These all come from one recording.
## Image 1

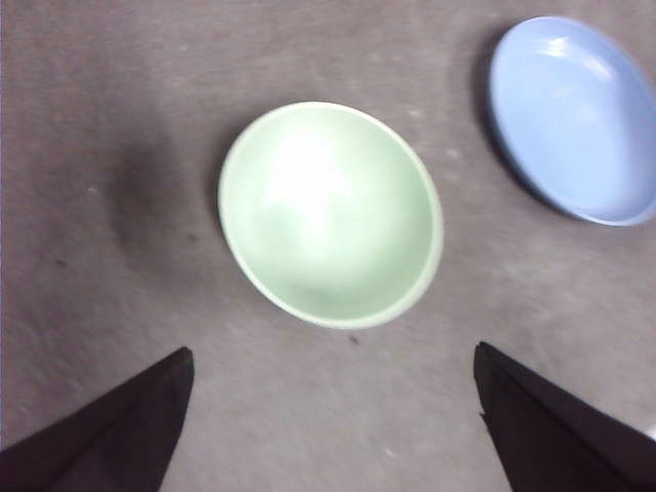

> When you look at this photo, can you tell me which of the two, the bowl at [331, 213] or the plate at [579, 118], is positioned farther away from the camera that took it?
the plate
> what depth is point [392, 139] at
31.1 centimeters
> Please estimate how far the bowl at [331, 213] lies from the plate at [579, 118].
27.6 centimeters
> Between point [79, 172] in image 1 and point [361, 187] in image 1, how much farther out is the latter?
4.5 centimeters
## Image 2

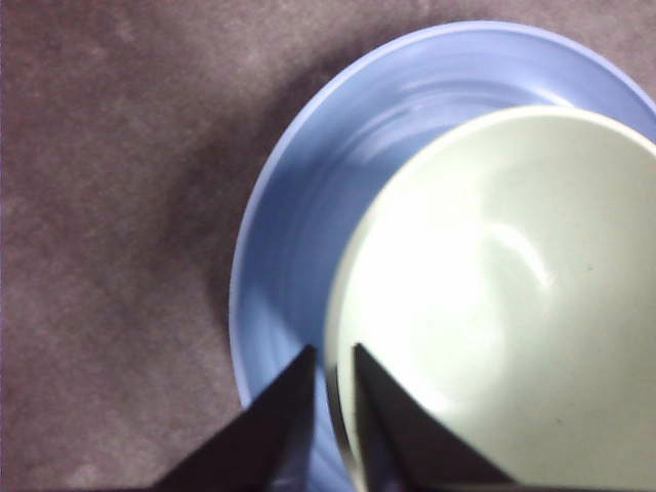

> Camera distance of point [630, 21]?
21.8 centimeters
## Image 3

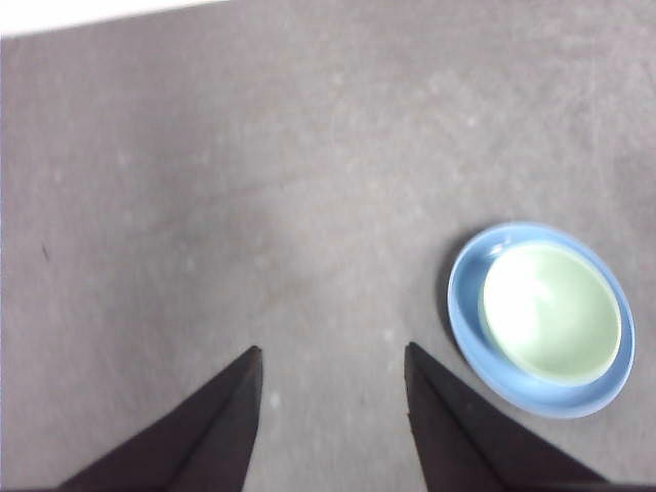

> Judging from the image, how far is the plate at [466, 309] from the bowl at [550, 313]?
9.5 centimeters
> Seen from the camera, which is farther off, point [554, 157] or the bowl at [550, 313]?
point [554, 157]
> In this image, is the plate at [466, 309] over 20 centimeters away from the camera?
yes
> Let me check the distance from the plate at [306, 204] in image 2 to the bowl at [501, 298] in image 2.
7.6 centimeters
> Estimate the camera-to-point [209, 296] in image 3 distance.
45.1 centimeters
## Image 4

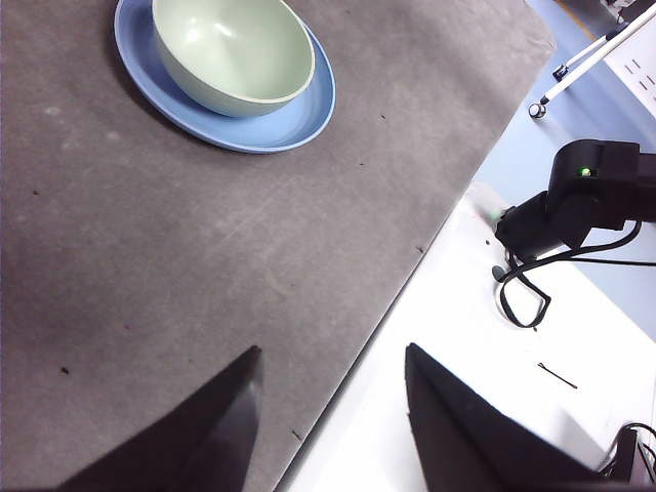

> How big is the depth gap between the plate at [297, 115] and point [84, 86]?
8.9 centimeters
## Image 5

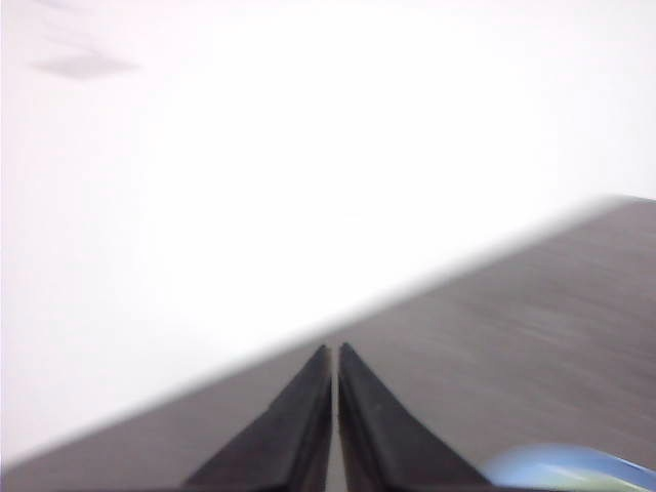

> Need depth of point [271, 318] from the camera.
77.6 centimeters
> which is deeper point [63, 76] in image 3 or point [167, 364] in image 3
point [63, 76] in image 3
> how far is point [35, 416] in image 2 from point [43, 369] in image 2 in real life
1.5 centimeters
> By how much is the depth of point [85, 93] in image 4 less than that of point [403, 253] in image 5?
50.0 centimeters
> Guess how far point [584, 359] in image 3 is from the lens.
45.0 centimeters
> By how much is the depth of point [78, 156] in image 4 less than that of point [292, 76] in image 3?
24.3 centimeters
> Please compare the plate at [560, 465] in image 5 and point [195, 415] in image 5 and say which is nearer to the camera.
the plate at [560, 465] in image 5
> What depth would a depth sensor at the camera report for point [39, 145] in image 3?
48.7 centimeters
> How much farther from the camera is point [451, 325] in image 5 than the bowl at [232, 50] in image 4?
33.3 centimeters
